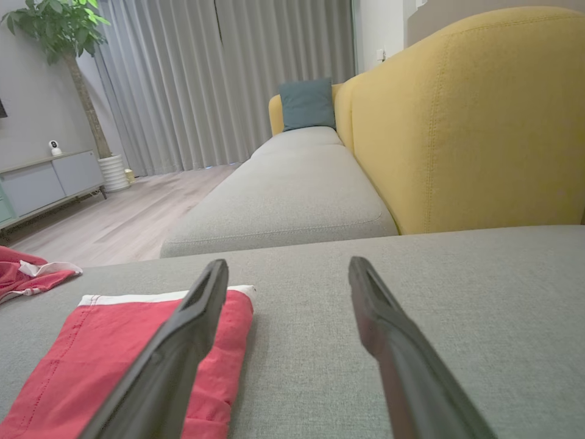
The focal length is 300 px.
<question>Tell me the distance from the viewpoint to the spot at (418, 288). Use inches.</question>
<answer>12.2 in</answer>
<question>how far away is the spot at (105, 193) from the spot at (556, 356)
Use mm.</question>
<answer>3505 mm</answer>
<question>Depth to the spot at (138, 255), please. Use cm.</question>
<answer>150.5 cm</answer>
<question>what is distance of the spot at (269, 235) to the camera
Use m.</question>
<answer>0.647 m</answer>
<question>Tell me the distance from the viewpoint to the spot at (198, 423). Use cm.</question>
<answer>17.8 cm</answer>
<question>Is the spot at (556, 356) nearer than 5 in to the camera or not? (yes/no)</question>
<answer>no</answer>
